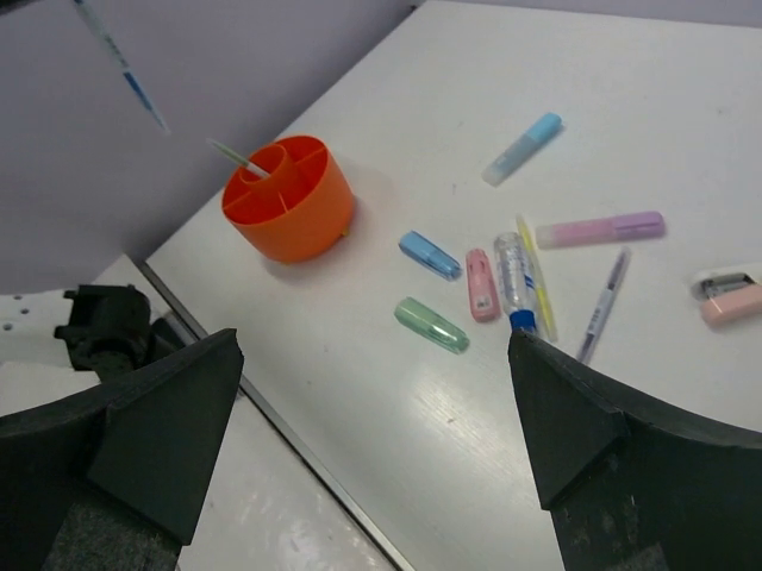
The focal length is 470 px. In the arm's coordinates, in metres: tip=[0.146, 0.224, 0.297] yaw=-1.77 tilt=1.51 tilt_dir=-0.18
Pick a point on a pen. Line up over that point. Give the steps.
Pen: at (607, 297)
Going straight down, the gripper lands at: (520, 507)
Offset right in the picture ≈ 0.106 m
Offset up in the picture ≈ 0.169 m
Picture right, in the arm's axes = (cos(yaw), sin(yaw)) = (cos(-1.77), sin(-1.77)) = (-0.198, -0.980)
Picture up, in the arm's axes = (-sin(yaw), cos(yaw)) = (0.980, -0.198)
Move = offset right · picture right + offset up · picture up = 0.106 · (-0.198, -0.980) + 0.169 · (0.980, -0.198) = (0.145, -0.137) m
Target = tip + move = (0.146, 0.224) + (0.145, -0.137) = (0.291, 0.087) m
Length of the move = √(0.145² + (-0.137)²) = 0.199 m
Lined up before moving (within 0.02 m)? 0.199 ≥ 0.02, so no
